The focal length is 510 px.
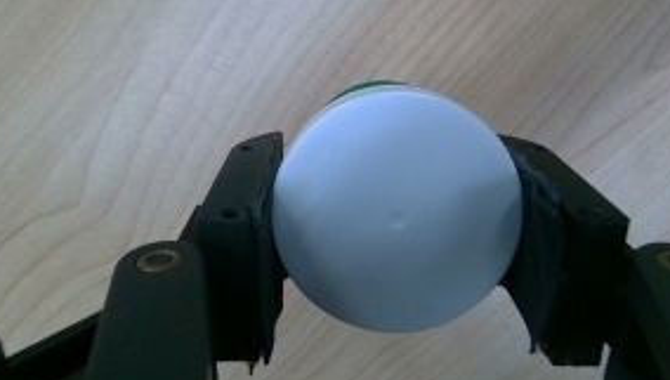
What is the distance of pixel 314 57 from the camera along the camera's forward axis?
17.3cm

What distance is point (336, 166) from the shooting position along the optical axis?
0.275 feet

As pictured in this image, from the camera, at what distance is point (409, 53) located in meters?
0.171

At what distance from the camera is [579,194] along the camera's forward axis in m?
0.081

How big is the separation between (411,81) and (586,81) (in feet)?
0.191

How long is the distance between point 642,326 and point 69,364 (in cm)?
7.5

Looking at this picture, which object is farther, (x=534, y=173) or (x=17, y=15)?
(x=17, y=15)

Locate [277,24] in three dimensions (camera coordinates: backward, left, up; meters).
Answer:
(-0.171, 0.019, 0.056)

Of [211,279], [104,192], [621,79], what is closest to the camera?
[211,279]

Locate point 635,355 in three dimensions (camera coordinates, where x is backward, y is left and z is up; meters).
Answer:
(-0.069, -0.040, -0.022)

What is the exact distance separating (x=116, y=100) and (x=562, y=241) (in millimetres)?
158

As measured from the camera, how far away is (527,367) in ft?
0.638

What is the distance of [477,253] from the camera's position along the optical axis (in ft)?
0.285

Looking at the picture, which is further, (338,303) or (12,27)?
(12,27)

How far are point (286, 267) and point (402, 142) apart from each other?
0.099ft

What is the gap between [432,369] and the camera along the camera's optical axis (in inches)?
7.76

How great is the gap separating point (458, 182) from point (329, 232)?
0.023 m

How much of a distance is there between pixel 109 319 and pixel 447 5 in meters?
0.145

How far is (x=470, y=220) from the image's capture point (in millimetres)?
85

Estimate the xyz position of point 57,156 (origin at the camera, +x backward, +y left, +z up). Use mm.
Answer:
(-187, 102, 12)

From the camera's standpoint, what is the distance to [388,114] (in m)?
0.083

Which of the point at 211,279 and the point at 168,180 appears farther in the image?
the point at 168,180

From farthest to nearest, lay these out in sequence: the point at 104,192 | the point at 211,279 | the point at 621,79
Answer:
1. the point at 104,192
2. the point at 621,79
3. the point at 211,279
